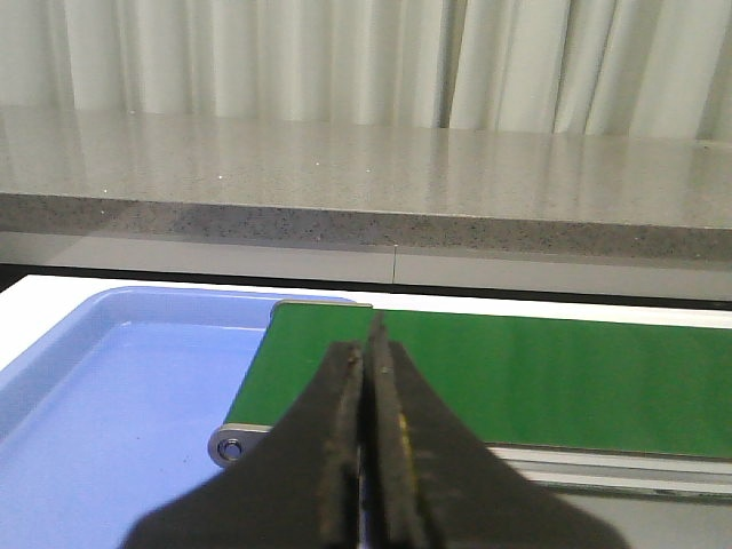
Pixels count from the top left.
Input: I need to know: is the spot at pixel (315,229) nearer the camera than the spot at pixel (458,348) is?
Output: no
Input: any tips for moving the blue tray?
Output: hold it by the rim and keep it level
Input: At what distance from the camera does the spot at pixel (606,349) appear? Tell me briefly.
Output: Depth: 15.9 inches.
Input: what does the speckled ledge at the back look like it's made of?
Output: stone, maybe granite
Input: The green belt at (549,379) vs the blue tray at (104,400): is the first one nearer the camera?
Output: yes
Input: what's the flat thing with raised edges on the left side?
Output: a shallow blue tray
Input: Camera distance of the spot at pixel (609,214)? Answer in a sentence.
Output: That's 24.3 inches.
